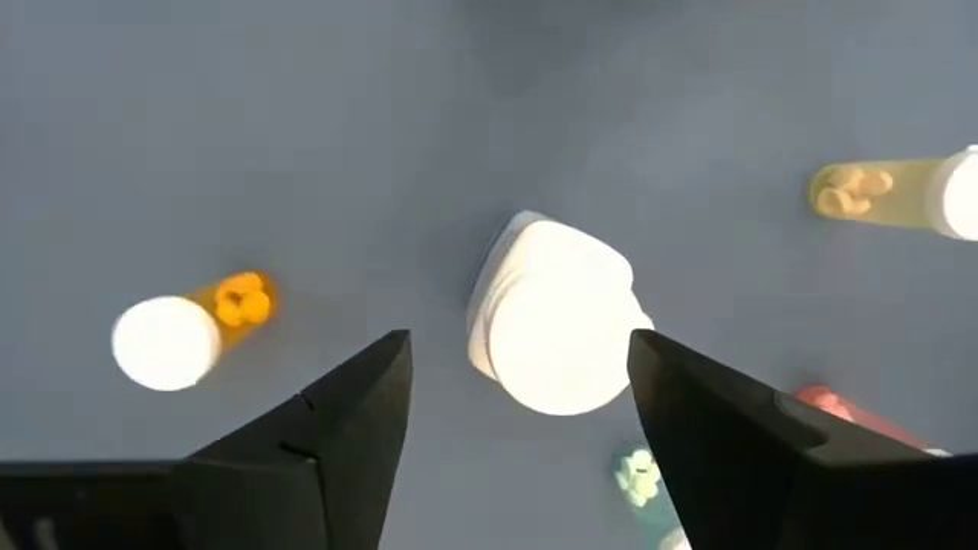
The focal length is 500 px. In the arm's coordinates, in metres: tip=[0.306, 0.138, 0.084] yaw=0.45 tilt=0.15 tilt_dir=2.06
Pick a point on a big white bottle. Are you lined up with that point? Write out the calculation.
Big white bottle: pixel (558, 312)
Spot straight below the gripper: (522, 346)
Gap right in the picture ≈ 0.008 m
Gap up in the picture ≈ 0.008 m
Picture right, in the arm's axes = (cos(yaw), sin(yaw)) = (cos(0.45), sin(0.45)) = (0.900, 0.435)
Picture up, in the arm's axes = (-sin(yaw), cos(yaw)) = (-0.435, 0.900)
Move = gap right × picture right + gap up × picture up = 0.008 × (0.900, 0.435) + 0.008 × (-0.435, 0.900) = (0.004, 0.011) m
New position = tip + move = (0.306, 0.138) + (0.004, 0.011) = (0.310, 0.149) m
Distance to move = √(0.004² + 0.011²) = 0.012 m
Lined up (within 0.02 m)? 0.012 < 0.02, so yes
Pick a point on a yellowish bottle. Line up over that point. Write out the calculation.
Yellowish bottle: pixel (885, 193)
Spot straight below the gripper: (522, 346)
Gap right in the picture ≈ 0.126 m
Gap up in the picture ≈ 0.035 m
Picture right, in the arm's axes = (cos(yaw), sin(yaw)) = (cos(0.45), sin(0.45)) = (0.900, 0.435)
Picture up, in the arm's axes = (-sin(yaw), cos(yaw)) = (-0.435, 0.900)
Move = gap right × picture right + gap up × picture up = 0.126 × (0.900, 0.435) + 0.035 × (-0.435, 0.900) = (0.098, 0.086) m
New position = tip + move = (0.306, 0.138) + (0.098, 0.086) = (0.404, 0.224) m
Distance to move = √(0.098² + 0.086²) = 0.130 m
Lined up already (within 0.02 m)? 0.130 ≥ 0.02, so no
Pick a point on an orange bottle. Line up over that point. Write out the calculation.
Orange bottle: pixel (185, 330)
Spot straight below the gripper: (522, 346)
Gap right in the picture ≈ -0.093 m
Gap up in the picture ≈ -0.003 m
Picture right, in the arm's axes = (cos(yaw), sin(yaw)) = (cos(0.45), sin(0.45)) = (0.900, 0.435)
Picture up, in the arm's axes = (-sin(yaw), cos(yaw)) = (-0.435, 0.900)
Move = gap right × picture right + gap up × picture up = -0.093 × (0.900, 0.435) + (-0.003) × (-0.435, 0.900) = (-0.082, -0.043) m
New position = tip + move = (0.306, 0.138) + (-0.082, -0.043) = (0.224, 0.095) m
Distance to move = √((-0.082)² + (-0.043)²) = 0.093 m
Lined up already (within 0.02 m)? 0.093 ≥ 0.02, so no
